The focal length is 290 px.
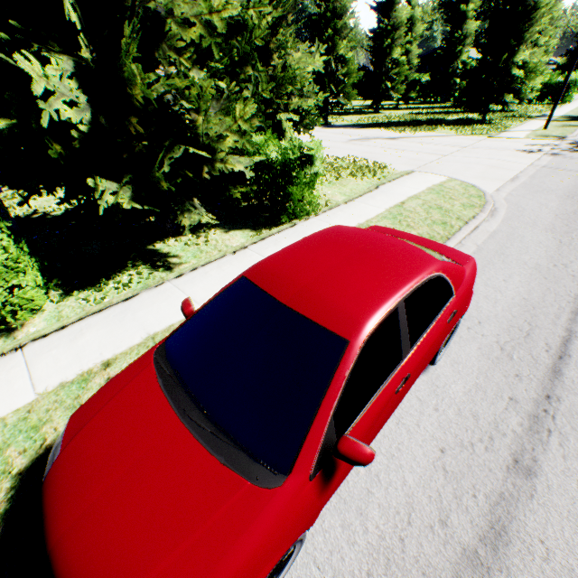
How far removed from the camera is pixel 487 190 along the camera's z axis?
30.6 feet

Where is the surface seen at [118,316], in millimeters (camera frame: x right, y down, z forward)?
(-2683, 434, 4555)

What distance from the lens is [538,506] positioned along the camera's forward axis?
99.1 inches

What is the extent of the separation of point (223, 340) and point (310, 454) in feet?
3.52

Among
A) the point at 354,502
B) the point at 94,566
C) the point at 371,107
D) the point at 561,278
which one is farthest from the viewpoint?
the point at 371,107

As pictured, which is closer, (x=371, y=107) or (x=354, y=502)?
(x=354, y=502)

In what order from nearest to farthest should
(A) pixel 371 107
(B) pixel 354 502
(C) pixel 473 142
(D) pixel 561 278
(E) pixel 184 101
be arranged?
(B) pixel 354 502 < (E) pixel 184 101 < (D) pixel 561 278 < (C) pixel 473 142 < (A) pixel 371 107

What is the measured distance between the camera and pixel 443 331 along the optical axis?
3000mm

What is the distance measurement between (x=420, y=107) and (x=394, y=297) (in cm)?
4050

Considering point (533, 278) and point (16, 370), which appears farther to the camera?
point (533, 278)

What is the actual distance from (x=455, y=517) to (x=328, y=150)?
1568cm

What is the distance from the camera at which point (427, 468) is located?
9.14 feet

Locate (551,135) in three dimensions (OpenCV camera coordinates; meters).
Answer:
(14.94, -8.72, 16.45)

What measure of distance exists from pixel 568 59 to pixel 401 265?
259 ft

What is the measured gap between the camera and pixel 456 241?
6348 mm

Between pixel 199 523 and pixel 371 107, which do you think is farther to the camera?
pixel 371 107

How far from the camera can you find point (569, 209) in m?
7.82

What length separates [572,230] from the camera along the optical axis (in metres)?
6.86

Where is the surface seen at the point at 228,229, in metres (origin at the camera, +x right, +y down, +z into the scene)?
(-1.53, -1.50, 7.34)

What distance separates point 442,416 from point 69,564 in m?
3.34

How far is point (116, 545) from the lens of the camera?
1.63 m

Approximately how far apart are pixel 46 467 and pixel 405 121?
29014 mm

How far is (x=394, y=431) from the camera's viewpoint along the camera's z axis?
3088mm
